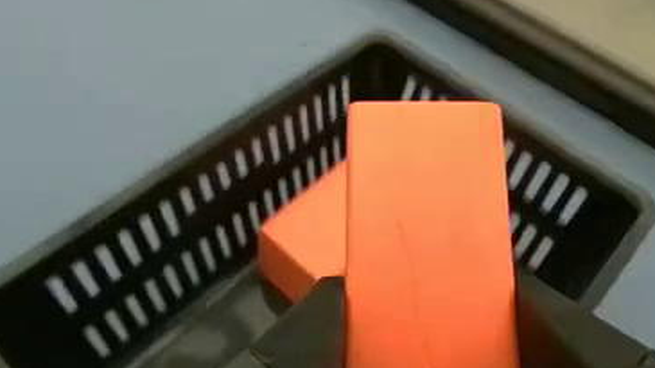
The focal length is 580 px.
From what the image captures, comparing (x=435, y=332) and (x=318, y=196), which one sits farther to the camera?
(x=318, y=196)

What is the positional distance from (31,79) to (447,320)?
0.230 metres

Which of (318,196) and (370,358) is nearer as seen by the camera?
(370,358)

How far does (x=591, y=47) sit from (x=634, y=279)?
0.113m

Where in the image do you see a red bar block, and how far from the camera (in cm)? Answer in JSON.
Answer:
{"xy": [427, 261], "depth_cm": 10.0}

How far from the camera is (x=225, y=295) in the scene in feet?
0.650

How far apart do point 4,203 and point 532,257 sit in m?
0.193

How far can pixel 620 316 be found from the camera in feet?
0.655

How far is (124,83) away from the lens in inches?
10.22

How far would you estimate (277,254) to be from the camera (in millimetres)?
178

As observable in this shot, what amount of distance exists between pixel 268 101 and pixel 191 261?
0.190ft

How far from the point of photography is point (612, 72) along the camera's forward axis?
10.01 inches

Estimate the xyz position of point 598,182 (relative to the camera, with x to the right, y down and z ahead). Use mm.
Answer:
(82, -1, 170)

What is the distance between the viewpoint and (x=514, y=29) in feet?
0.894

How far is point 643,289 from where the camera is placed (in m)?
0.206

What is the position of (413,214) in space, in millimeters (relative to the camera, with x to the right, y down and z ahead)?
(16, 6, 103)

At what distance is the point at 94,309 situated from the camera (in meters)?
0.166

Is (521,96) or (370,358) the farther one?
(521,96)
